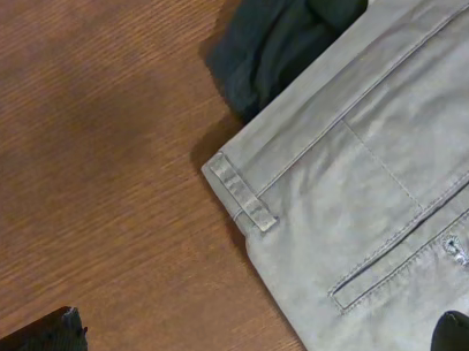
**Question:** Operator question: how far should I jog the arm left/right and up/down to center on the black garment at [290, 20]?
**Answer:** Right 1.8 cm, up 7.2 cm

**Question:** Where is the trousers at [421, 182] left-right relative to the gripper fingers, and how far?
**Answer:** Right 8.8 cm

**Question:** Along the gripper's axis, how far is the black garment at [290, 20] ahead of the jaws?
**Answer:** About 17.4 cm

